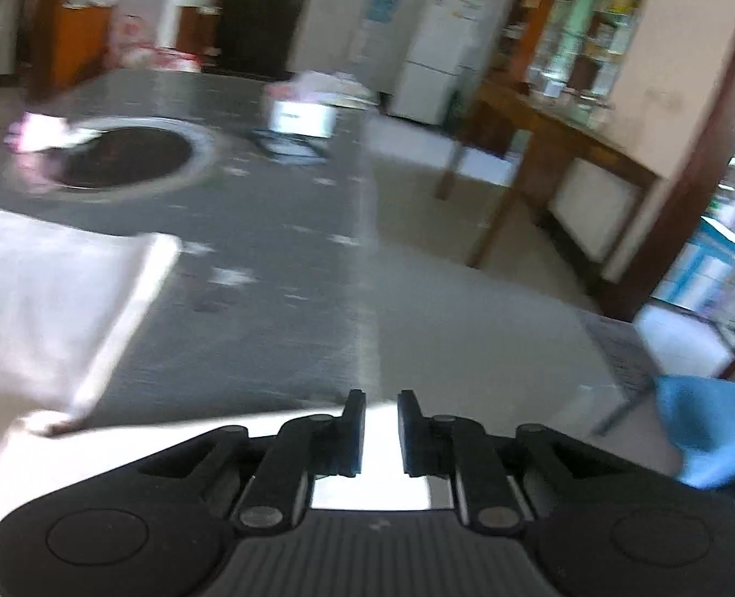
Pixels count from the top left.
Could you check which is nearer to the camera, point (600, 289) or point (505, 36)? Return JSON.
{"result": "point (600, 289)"}
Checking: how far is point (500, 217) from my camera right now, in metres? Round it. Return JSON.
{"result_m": 1.7}
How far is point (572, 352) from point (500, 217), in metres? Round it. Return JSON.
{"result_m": 0.7}
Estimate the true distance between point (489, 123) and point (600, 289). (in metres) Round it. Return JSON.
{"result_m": 2.4}
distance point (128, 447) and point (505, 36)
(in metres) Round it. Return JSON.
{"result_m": 4.6}
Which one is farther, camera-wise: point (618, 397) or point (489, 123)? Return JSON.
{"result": "point (489, 123)"}
